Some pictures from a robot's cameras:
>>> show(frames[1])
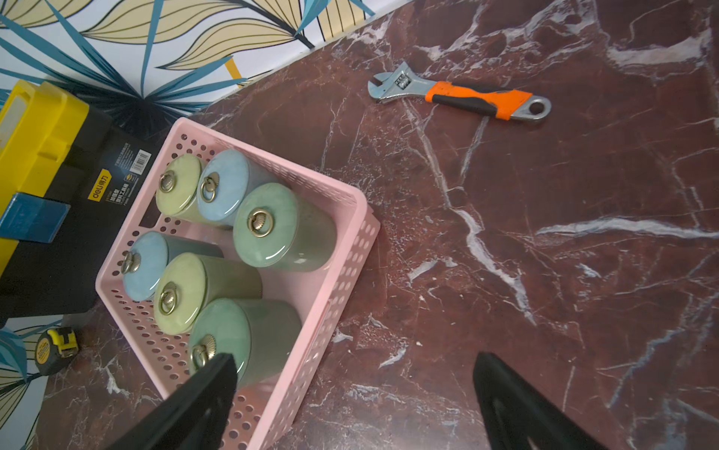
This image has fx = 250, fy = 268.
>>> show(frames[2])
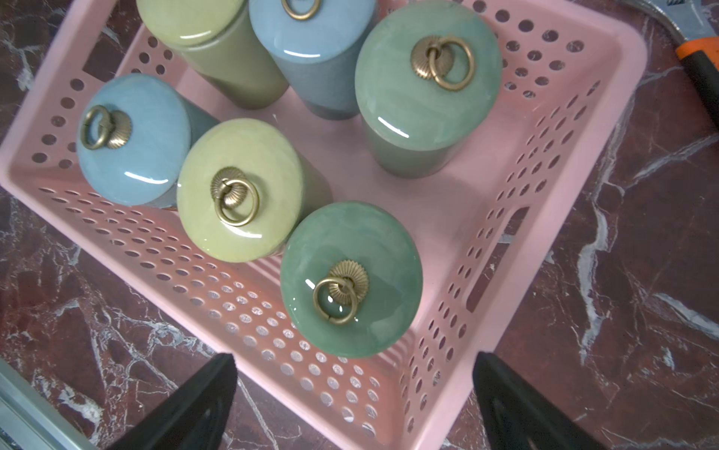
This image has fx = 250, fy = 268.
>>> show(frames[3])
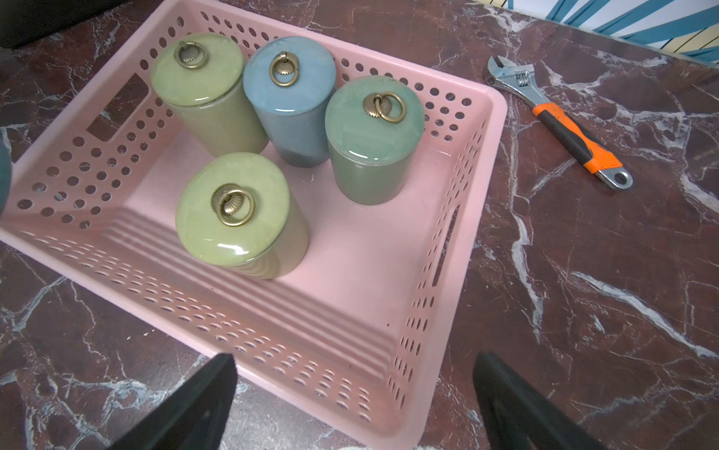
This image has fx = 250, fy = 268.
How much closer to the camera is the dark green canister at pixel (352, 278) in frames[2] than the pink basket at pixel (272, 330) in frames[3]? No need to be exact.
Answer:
10 cm
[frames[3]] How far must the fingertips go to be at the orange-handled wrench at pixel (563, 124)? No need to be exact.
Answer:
34 cm
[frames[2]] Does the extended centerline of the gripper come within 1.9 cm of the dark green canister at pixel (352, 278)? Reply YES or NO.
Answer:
YES
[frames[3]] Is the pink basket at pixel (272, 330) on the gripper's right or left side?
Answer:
left
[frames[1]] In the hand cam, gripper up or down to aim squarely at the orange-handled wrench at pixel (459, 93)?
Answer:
up
